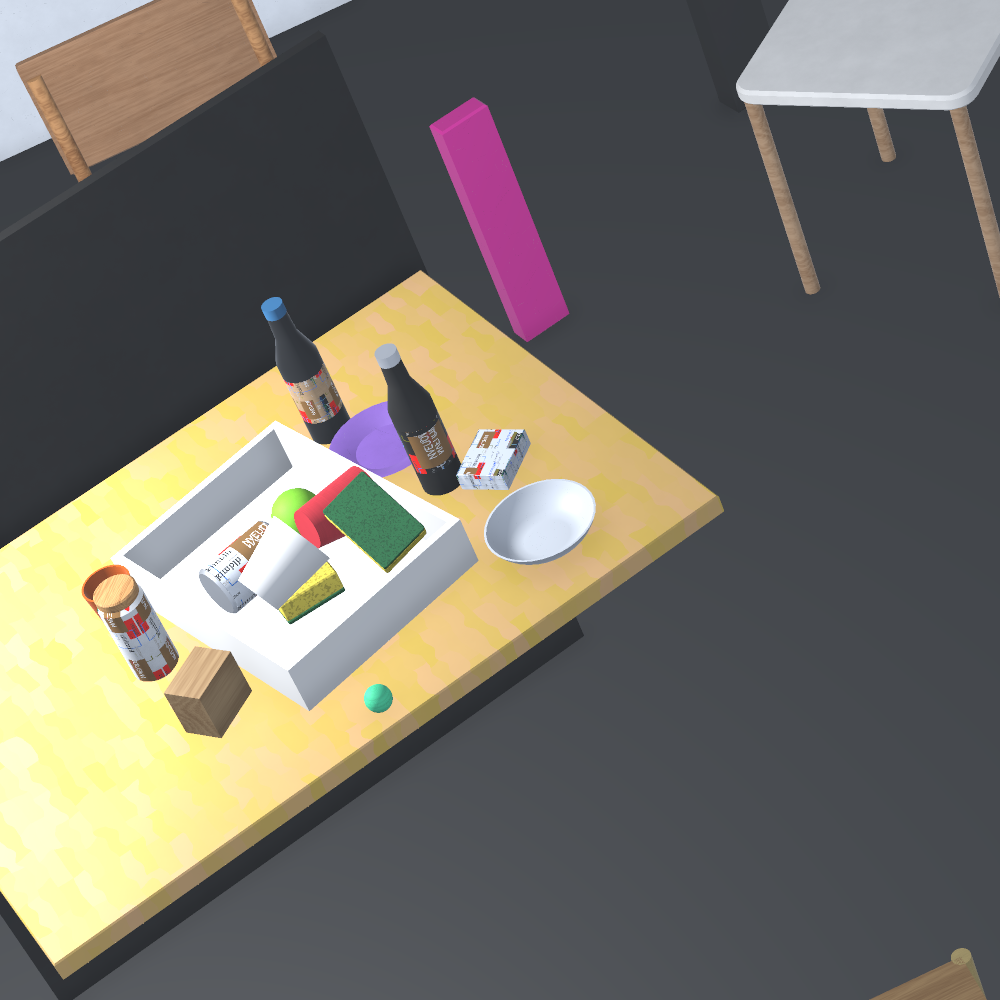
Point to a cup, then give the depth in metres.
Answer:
[281,564], 3.618 metres

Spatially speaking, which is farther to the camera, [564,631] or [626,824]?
[564,631]

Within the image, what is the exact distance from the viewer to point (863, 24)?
192.76 inches

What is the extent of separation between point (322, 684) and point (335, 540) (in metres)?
0.218

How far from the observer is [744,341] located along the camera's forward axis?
511.8 cm

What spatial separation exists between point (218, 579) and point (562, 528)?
0.451 meters

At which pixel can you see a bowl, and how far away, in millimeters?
[540, 521], 3677 millimeters

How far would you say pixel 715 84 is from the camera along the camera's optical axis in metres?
5.654

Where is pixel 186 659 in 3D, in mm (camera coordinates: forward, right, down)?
(3592, -395, 201)

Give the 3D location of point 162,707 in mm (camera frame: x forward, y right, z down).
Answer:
(3655, -432, 266)

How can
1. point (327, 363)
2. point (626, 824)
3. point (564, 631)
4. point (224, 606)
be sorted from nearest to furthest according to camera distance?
point (224, 606) → point (327, 363) → point (626, 824) → point (564, 631)

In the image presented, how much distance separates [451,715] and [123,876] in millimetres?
1229

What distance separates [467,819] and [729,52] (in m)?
1.820

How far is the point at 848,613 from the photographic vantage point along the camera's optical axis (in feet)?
14.884

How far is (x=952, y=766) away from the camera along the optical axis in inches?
166.76

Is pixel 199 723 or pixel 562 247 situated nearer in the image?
pixel 199 723

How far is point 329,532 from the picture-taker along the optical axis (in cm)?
366.3

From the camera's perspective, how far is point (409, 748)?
4.601 metres

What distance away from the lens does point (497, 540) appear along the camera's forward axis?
3652 millimetres
